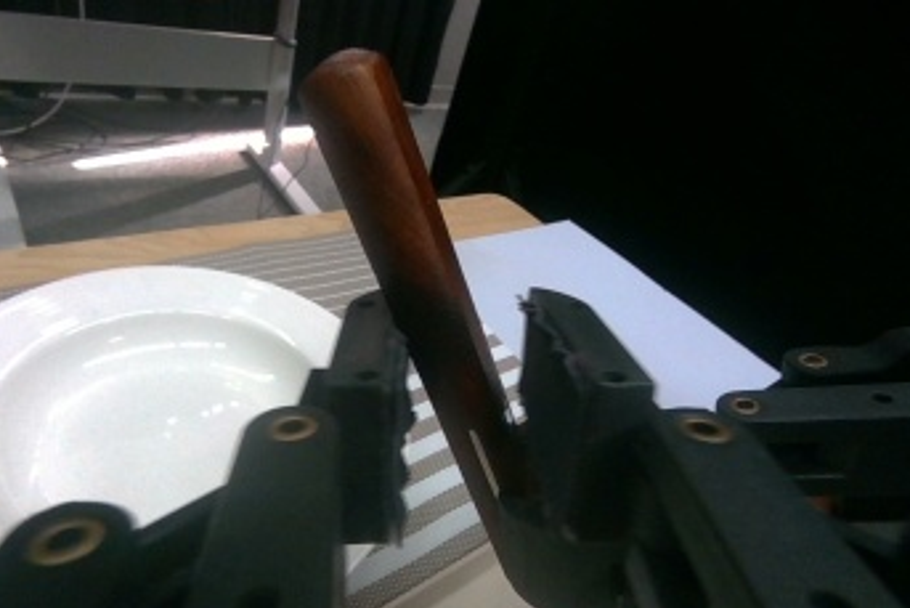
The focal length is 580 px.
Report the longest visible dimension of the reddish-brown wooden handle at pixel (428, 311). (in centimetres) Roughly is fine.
9 cm

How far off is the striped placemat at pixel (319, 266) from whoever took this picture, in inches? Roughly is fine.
17 in

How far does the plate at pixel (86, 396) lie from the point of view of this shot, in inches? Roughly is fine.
11 in

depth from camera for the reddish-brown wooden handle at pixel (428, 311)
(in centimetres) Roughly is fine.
11 cm

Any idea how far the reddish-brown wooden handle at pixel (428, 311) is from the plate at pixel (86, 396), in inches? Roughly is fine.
9 in

